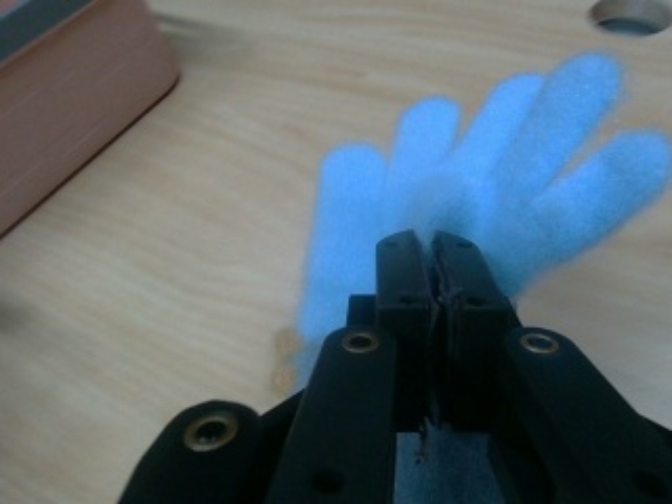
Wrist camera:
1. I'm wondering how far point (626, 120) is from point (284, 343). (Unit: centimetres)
approximately 20.9 centimetres
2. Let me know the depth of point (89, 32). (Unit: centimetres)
approximately 26.9 centimetres
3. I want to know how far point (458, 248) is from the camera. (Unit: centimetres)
approximately 9.3 centimetres
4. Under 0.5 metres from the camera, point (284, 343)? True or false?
true
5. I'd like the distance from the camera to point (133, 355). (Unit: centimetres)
approximately 21.6 centimetres
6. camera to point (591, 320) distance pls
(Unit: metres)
approximately 0.176 metres
